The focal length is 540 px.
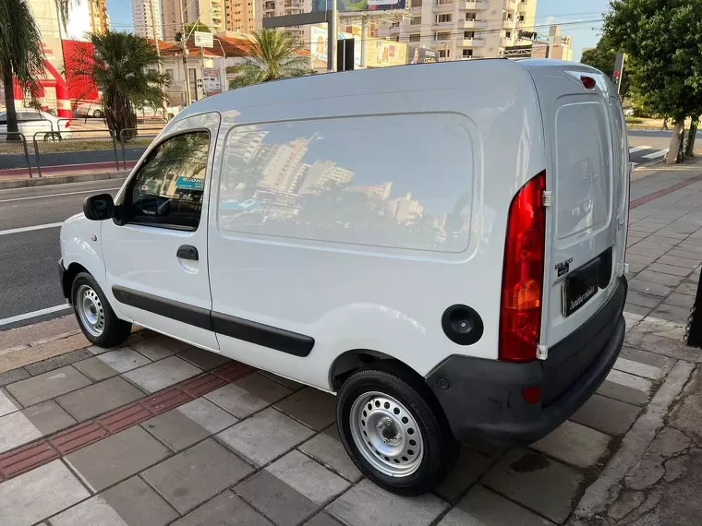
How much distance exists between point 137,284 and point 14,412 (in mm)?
1095

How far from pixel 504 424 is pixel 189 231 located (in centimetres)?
215

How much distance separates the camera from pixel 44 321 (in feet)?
16.7

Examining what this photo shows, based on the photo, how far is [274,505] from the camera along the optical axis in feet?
8.75

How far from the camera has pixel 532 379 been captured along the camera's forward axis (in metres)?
2.26

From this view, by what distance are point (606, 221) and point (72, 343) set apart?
4.10 metres

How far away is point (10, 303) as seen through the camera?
553 cm

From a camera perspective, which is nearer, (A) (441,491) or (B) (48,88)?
(A) (441,491)

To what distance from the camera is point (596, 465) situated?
116 inches

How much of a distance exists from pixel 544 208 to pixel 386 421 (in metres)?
1.31

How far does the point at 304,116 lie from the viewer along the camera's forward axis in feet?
9.00

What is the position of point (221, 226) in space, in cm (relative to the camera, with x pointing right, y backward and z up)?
(-75, -315, 21)

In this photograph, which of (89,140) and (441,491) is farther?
(89,140)

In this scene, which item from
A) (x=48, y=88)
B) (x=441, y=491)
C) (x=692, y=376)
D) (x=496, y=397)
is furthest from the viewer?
(x=48, y=88)

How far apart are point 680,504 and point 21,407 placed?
3871 mm

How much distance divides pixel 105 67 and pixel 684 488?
25815mm

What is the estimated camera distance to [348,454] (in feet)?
9.59

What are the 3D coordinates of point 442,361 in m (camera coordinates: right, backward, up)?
(0.40, -2.38, -0.43)

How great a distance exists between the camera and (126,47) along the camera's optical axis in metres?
23.3

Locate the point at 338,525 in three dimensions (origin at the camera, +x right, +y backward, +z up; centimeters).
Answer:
(-6, -253, -122)

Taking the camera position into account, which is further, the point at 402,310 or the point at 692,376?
the point at 692,376

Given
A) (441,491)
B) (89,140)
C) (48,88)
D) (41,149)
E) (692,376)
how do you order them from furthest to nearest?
(48,88) → (89,140) → (41,149) → (692,376) → (441,491)

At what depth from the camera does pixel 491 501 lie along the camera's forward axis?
268cm
